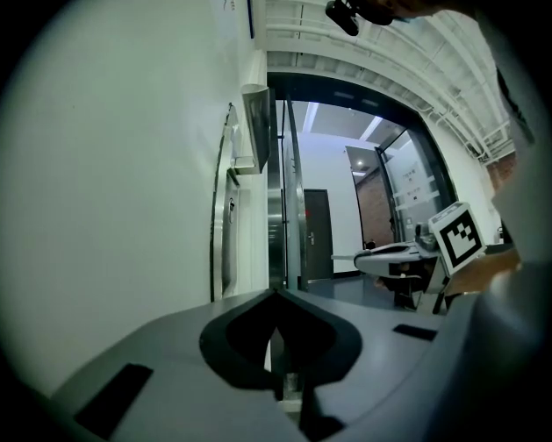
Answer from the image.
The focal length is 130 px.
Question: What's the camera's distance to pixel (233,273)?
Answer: ~7.6 in

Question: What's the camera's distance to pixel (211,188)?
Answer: ~5.8 in

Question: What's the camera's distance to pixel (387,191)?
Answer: ~58.5 in

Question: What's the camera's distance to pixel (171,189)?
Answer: ~3.3 in

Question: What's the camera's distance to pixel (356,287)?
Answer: ~89.2 in

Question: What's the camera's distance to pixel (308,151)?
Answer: ~140.8 in

